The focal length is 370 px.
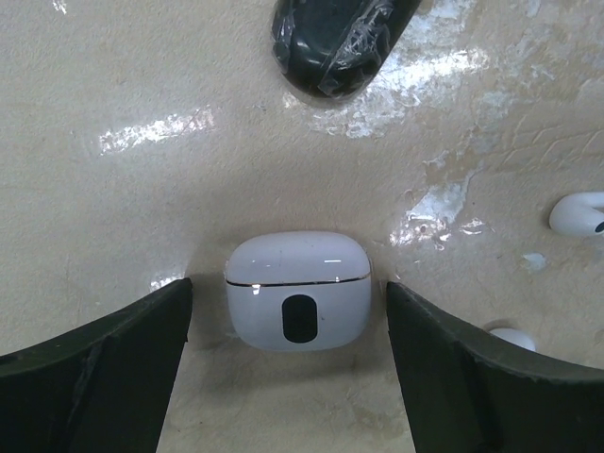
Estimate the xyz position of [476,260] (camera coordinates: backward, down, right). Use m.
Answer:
(-0.151, 0.013, 0.069)

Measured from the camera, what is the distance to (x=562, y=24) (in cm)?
13.3

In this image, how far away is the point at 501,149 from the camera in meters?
0.14

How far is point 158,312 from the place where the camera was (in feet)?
0.37

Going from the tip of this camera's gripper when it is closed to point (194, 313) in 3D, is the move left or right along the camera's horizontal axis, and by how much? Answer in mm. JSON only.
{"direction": "left", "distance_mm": 39}

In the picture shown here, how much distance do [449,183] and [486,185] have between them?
15 millimetres

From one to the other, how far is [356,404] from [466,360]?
0.10 metres

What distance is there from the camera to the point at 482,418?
67 mm

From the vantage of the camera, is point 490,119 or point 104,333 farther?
point 490,119

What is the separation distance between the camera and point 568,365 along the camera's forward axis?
71 millimetres

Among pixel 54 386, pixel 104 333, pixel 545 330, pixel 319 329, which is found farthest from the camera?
pixel 545 330

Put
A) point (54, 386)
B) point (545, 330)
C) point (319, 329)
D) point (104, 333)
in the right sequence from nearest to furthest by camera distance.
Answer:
point (54, 386) → point (104, 333) → point (319, 329) → point (545, 330)

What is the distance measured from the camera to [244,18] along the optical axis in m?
0.13

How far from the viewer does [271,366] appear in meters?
0.16

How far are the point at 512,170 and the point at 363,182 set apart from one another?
0.194 ft

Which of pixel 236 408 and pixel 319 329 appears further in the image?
pixel 236 408

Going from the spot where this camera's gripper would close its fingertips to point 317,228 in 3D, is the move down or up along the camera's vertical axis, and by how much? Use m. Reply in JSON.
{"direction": "up", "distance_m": 0.025}

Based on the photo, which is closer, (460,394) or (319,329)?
(460,394)

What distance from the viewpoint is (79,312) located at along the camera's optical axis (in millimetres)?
154

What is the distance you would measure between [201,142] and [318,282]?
69 mm

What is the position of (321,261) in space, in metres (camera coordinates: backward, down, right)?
(-0.128, 0.011, 0.005)

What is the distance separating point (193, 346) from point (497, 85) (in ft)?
0.53

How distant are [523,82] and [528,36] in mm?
16

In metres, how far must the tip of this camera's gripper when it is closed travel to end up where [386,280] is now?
0.04

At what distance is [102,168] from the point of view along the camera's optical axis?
0.14 meters

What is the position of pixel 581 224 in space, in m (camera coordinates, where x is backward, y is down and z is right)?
(-0.135, -0.002, 0.102)

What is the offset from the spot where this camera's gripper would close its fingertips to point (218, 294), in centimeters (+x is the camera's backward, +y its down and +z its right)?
(-0.4, 0.3, -2.9)
